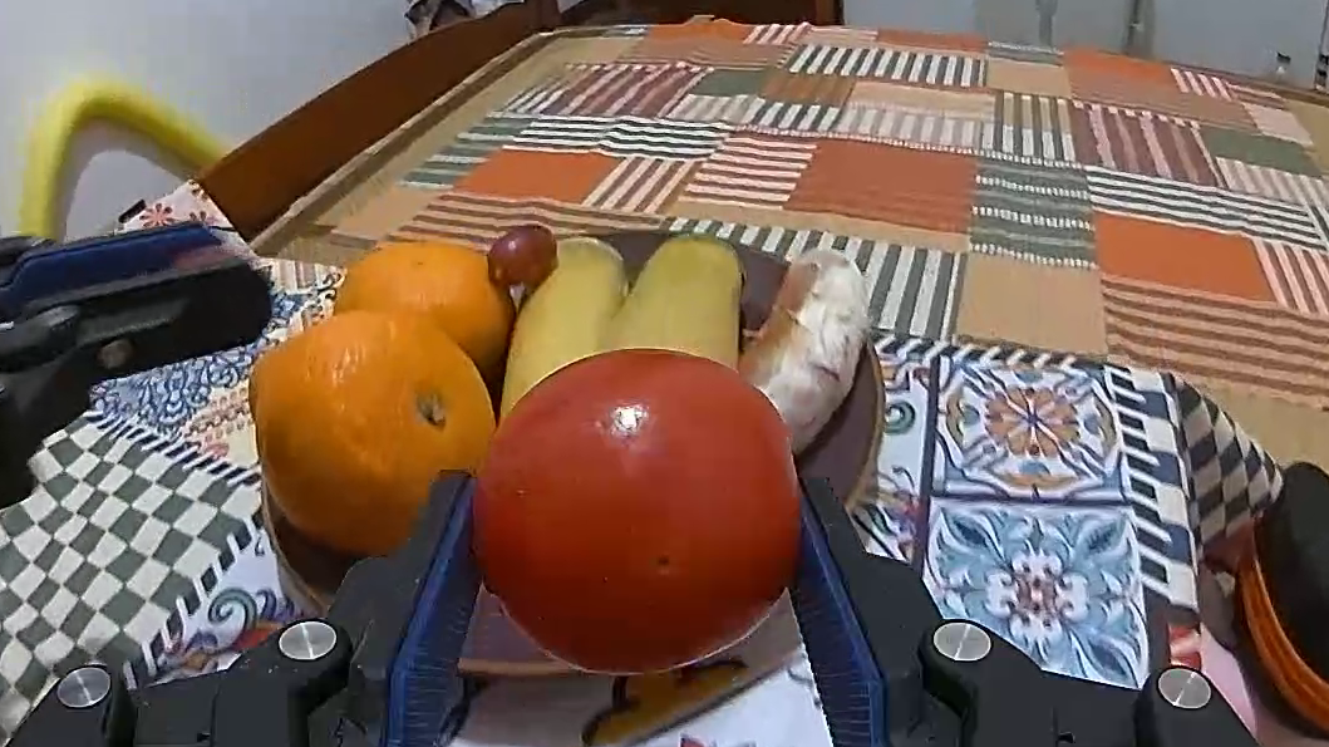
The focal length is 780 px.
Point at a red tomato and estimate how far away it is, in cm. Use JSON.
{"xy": [638, 501], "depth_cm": 9.7}
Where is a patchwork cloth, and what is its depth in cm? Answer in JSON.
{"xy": [1140, 212], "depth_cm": 65.0}
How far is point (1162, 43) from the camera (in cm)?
158.4
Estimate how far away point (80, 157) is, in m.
1.130
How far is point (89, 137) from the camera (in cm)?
113.8
